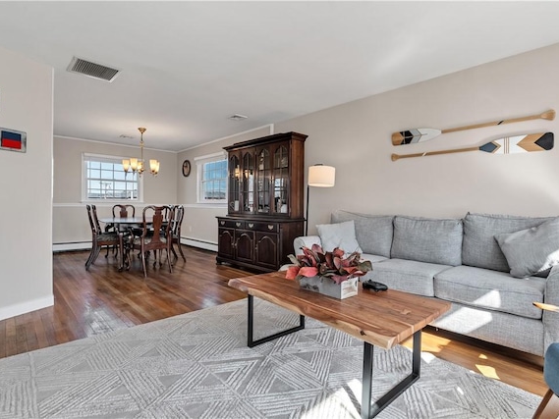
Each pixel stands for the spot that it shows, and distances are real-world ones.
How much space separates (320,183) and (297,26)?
1889mm

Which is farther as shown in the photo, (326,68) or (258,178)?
(258,178)

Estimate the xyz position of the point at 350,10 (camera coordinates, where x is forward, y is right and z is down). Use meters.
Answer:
(2.15, 0.50, -1.41)

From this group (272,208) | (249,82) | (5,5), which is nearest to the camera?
(5,5)

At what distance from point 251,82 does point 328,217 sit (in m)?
2.07

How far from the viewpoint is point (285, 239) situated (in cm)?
417

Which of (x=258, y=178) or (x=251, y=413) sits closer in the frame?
(x=251, y=413)

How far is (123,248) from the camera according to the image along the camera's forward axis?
15.3 feet

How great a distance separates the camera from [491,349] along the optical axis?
226 cm

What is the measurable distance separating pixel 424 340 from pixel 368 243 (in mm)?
1228

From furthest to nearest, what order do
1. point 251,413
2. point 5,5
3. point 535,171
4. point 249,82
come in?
point 249,82, point 535,171, point 5,5, point 251,413

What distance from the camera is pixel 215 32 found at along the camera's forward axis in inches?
95.3

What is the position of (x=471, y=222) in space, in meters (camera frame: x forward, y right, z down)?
(2.86, 1.78, 0.12)

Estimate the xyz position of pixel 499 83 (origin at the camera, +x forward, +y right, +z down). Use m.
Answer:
(2.88, 2.06, -1.18)

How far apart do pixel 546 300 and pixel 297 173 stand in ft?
10.1

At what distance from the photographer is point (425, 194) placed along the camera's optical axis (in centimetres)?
337

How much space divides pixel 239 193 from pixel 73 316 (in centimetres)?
289

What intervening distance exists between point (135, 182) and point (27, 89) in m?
4.48

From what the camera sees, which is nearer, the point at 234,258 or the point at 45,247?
the point at 45,247

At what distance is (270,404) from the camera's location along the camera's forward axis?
158 cm

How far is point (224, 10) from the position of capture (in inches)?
84.3

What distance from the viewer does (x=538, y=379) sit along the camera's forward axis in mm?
1870

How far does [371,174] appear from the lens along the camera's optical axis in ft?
12.6
